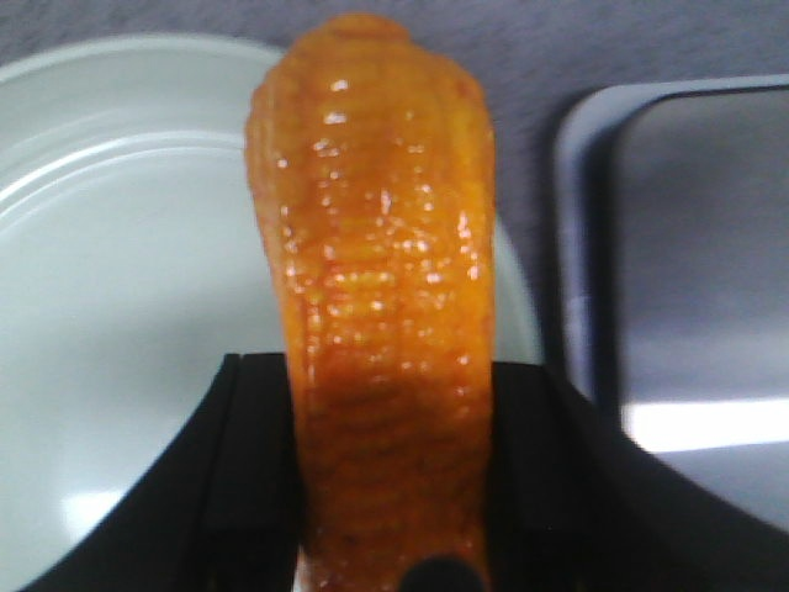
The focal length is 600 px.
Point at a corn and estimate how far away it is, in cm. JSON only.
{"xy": [371, 136], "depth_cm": 9.0}
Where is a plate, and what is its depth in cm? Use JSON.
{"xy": [136, 276], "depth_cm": 17.7}
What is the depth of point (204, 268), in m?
0.180
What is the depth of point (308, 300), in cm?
9.2
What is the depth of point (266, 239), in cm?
9.6
